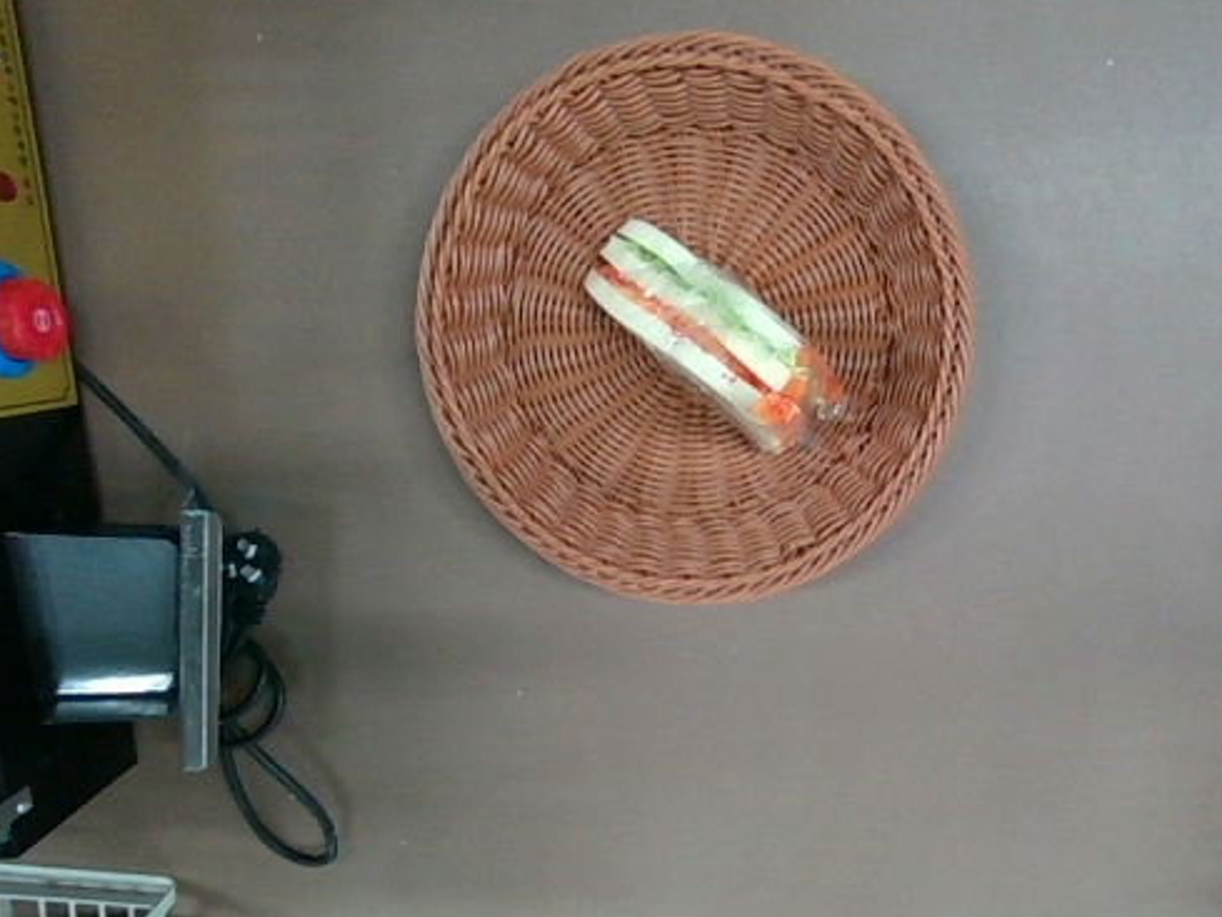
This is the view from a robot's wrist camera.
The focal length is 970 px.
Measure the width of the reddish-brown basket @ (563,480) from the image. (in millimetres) 292
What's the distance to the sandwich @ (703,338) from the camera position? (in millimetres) 466
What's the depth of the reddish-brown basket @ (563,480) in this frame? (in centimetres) 56.9
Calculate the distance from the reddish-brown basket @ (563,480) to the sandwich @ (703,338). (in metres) 0.147
